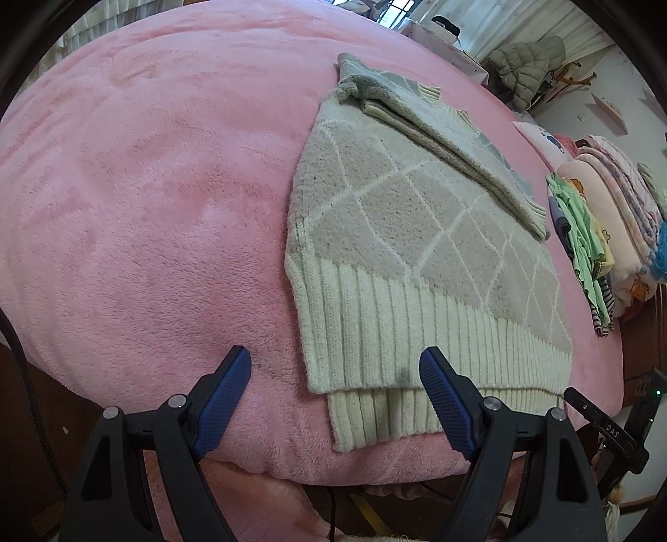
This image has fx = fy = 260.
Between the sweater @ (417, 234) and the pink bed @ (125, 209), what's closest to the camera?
pink bed
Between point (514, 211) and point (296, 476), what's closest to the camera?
point (296, 476)
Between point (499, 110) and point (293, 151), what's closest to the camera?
point (293, 151)
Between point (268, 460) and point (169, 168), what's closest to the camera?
point (268, 460)
